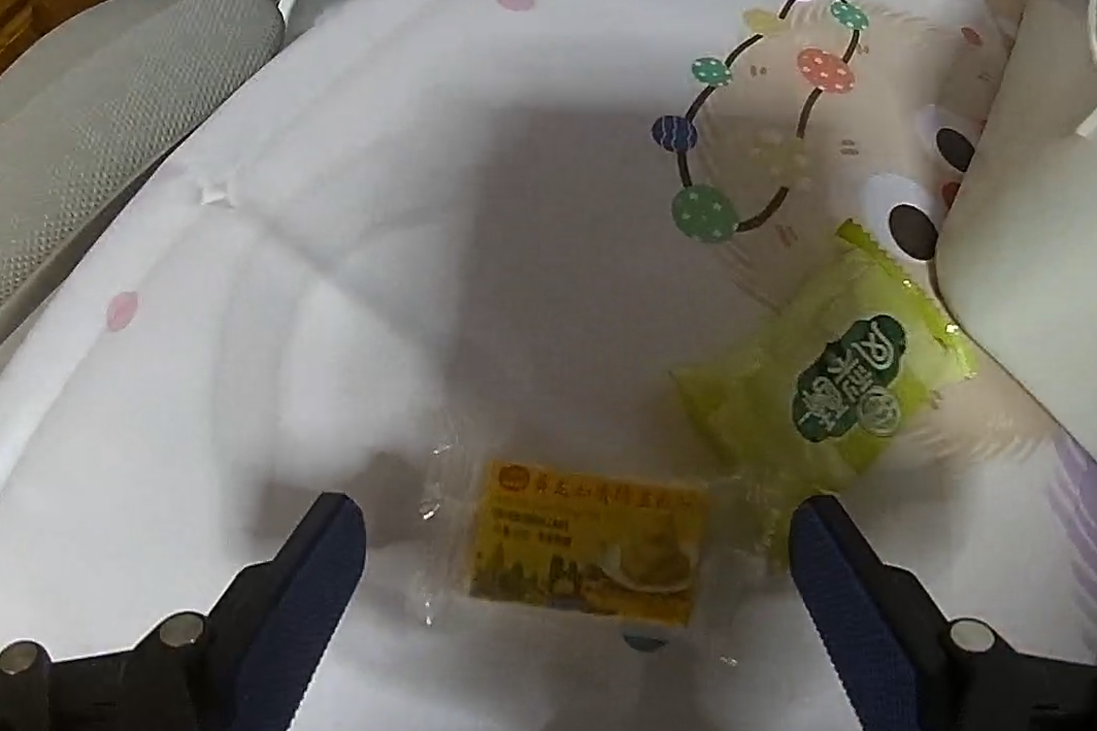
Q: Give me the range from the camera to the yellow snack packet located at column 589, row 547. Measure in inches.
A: It's roughly 4.2 inches from the lens.
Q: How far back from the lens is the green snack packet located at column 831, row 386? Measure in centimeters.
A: 12.5 centimeters from the camera.
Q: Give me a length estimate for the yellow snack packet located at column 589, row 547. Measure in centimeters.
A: I'd guess 4.1 centimeters.
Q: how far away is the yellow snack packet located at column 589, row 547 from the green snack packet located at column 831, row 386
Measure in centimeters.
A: About 6.1 centimeters.
